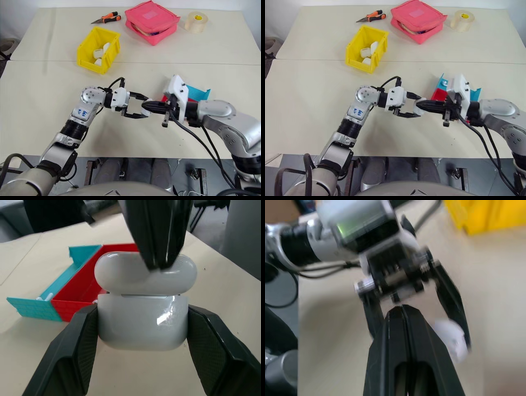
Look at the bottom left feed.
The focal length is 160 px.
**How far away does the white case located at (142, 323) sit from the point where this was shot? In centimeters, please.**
8.3

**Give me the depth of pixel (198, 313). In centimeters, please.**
8.0

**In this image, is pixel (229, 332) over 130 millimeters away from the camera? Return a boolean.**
False

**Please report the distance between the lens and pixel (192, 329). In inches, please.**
3.4

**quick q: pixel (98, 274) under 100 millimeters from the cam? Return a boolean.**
True

